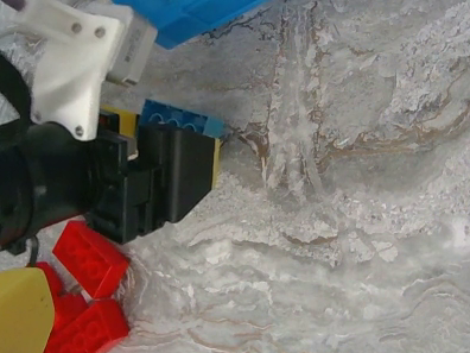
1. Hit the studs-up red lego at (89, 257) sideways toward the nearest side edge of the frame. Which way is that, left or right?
left
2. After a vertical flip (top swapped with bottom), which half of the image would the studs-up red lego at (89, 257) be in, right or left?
left
